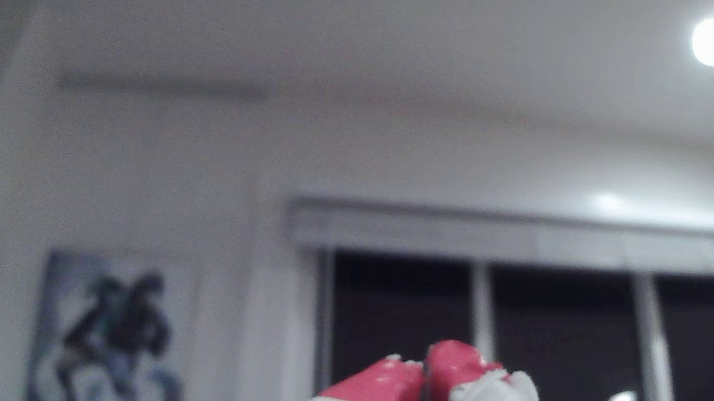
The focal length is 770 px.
For this image, determine the depth of the point at (179,154). Answer in m. Just the number.
1.46

How far off is the point at (482,72) from whoever took this picture in m? Just the number.
1.45

Range to the point at (25,295) in m? Just the number.
1.27

Please report the distance between the lens and the point at (495,246). Answer in m. Just the number.
1.41

